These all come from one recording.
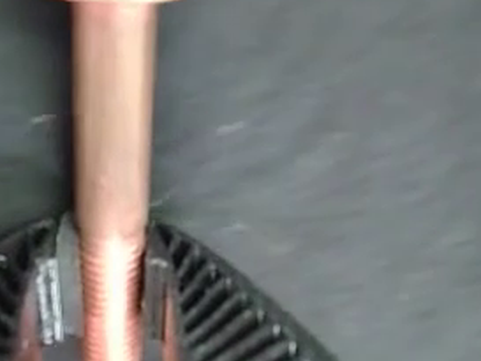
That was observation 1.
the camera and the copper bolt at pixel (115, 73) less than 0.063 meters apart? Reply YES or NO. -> NO.
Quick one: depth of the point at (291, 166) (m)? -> 0.14 meters.
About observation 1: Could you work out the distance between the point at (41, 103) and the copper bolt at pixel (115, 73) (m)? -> 0.02 meters.
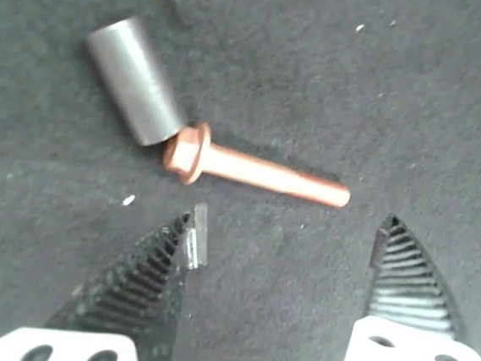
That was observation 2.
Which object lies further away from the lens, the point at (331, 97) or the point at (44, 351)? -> The point at (331, 97).
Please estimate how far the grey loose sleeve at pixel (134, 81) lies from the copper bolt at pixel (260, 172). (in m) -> 0.05 meters.
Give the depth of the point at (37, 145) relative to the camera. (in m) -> 0.13 meters.
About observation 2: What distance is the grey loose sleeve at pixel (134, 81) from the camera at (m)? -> 0.12 meters.
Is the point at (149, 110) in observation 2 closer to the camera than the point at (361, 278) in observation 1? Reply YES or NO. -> YES.
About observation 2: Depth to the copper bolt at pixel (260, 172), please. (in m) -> 0.14 meters.
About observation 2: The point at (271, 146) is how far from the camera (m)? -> 0.14 meters.
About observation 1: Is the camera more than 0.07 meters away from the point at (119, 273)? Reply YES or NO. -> YES.
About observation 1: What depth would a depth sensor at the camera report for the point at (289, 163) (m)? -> 0.14 meters.
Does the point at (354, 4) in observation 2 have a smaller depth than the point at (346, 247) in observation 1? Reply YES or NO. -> YES.
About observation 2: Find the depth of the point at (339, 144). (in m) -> 0.14 meters.
